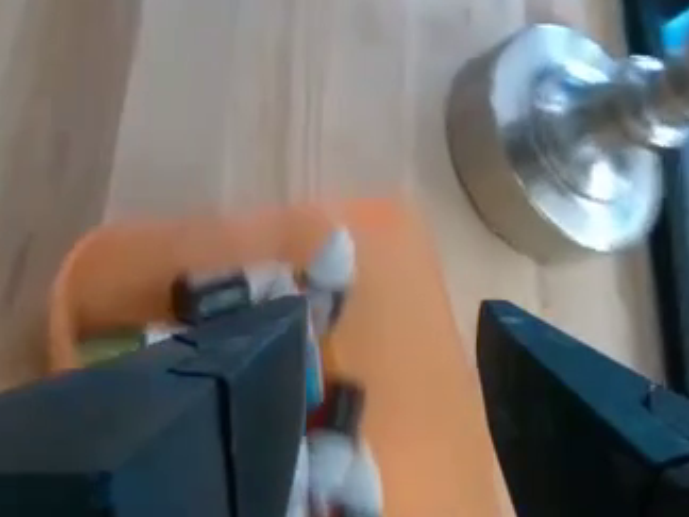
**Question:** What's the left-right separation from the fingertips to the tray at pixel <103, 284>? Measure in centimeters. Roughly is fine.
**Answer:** Looks like 9 cm to the left.

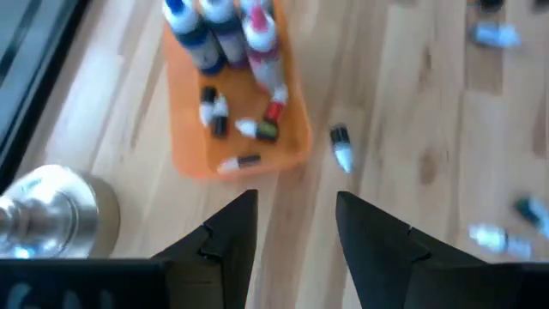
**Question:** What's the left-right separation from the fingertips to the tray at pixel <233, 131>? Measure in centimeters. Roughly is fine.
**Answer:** Looks like 6 cm to the left.

